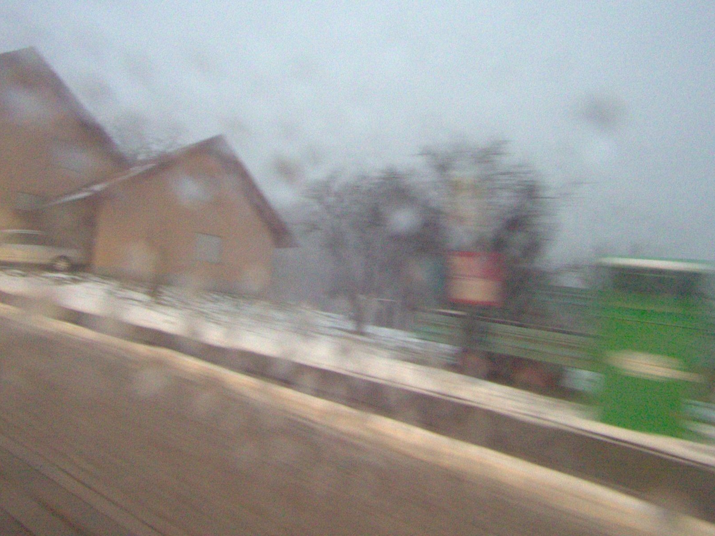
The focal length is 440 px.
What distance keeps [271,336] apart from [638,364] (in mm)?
6287

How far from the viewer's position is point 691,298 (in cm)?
531

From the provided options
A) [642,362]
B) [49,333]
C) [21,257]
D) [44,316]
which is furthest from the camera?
[21,257]

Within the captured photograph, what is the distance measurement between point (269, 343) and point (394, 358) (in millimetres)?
2513

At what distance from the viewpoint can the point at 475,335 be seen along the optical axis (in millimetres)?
6147

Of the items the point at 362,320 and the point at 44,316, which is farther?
the point at 362,320

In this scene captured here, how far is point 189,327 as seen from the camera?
8.70 m

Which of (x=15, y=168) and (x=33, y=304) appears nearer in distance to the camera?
(x=33, y=304)

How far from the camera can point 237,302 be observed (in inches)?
743

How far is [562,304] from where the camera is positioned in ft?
30.4

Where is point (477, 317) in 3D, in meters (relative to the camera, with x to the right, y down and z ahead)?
(1.69, 0.68, 6.20)

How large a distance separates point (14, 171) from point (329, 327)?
52.6 feet

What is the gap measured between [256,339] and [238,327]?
178 cm

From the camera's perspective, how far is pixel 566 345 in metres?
7.04

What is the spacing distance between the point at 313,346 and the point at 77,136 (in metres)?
20.1

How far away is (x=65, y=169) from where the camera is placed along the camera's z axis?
21.5 m

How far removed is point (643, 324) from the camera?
17.1ft

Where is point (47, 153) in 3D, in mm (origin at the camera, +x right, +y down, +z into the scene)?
(-14570, -5159, 20836)

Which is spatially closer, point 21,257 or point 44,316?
point 44,316

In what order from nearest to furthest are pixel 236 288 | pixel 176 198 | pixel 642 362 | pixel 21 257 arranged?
pixel 642 362, pixel 21 257, pixel 176 198, pixel 236 288

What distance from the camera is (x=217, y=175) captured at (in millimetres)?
20870

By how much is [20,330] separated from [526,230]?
907 centimetres

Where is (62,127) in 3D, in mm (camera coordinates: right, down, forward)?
(-14180, -6503, 21383)
